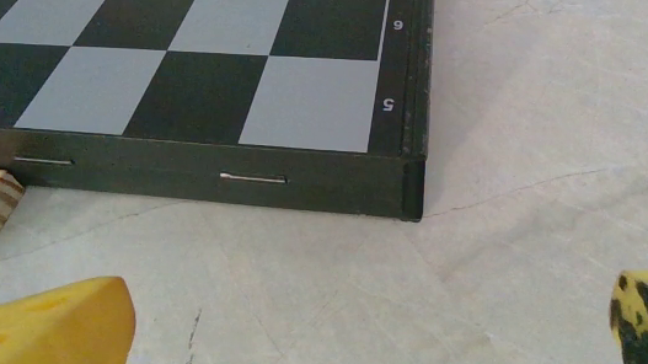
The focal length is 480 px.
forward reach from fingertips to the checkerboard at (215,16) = 12 centimetres
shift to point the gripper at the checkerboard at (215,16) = left by 6 centimetres, up by 2 centimetres
